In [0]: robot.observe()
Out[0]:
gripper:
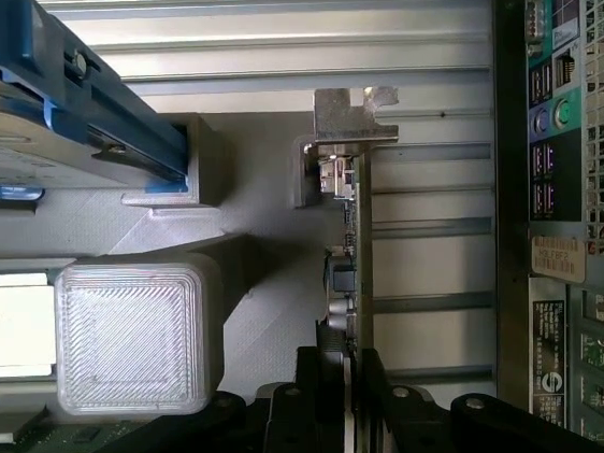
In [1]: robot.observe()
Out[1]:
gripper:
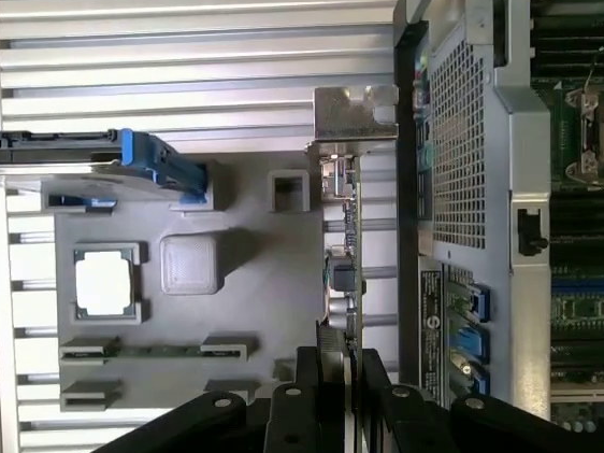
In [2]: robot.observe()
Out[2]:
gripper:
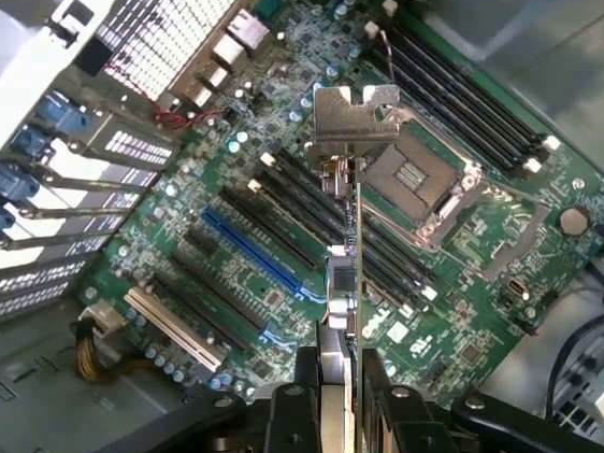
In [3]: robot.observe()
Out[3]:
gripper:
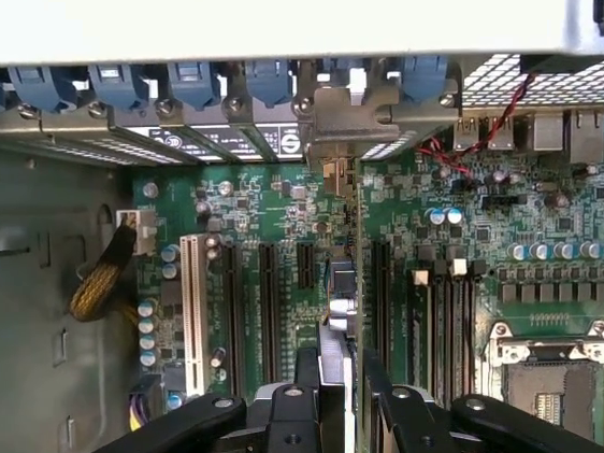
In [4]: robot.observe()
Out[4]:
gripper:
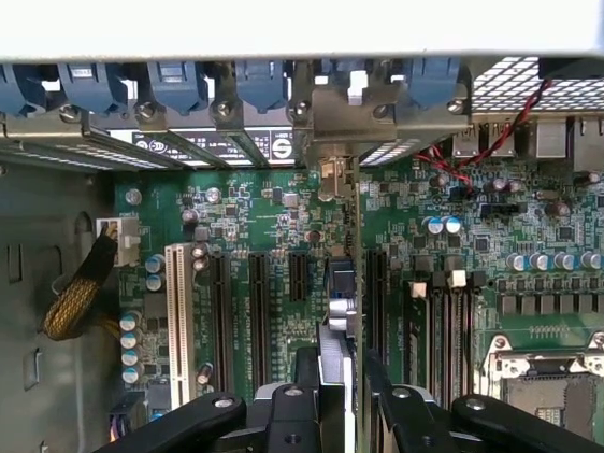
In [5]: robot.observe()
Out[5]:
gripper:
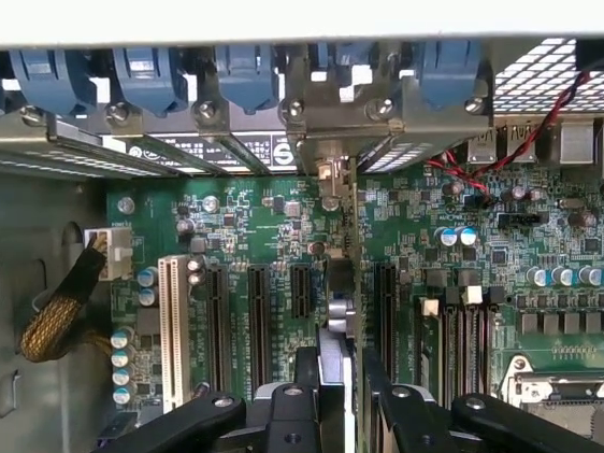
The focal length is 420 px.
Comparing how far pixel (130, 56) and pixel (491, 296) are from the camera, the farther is pixel (491, 296).
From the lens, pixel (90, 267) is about 15.9cm away.
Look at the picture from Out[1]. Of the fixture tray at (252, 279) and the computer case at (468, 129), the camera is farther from the fixture tray.
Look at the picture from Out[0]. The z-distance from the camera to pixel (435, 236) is 22.2cm.
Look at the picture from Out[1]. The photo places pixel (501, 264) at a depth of 18.3cm.
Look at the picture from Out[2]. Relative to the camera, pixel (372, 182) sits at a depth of 30.7cm.
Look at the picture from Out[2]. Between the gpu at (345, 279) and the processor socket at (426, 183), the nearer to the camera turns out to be the gpu.
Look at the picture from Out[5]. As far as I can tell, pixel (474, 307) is 19.7cm from the camera.
